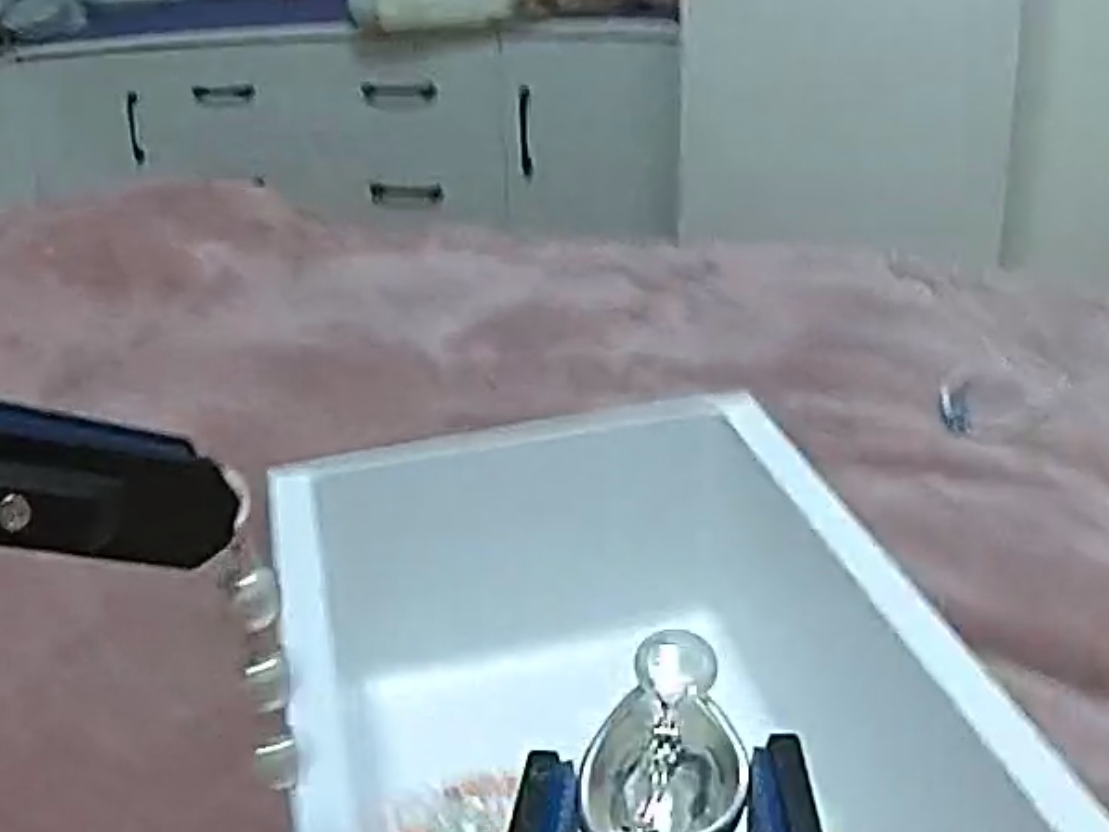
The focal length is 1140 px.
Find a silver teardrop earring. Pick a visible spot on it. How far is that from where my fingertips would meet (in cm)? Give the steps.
Where the fingertips would meet: pixel (675, 799), depth ≈ 12.9 cm
Silver teardrop earring: pixel (664, 786), depth ≈ 11.6 cm
Ahead = object depth - fingertip depth = 11.6 - 12.9 = -1.3 cm
Right of the fingertips ≈ -0.1 cm
Down from the fingertips ≈ -0.5 cm
Total distance = sqrt(ahead^2 + right^2 + down^2) = sqrt((-1.3)^2 + (-0.1)^2 + (-0.5)^2) = 1.4 cm
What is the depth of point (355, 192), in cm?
180.4
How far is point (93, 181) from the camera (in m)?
1.920
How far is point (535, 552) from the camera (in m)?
0.440
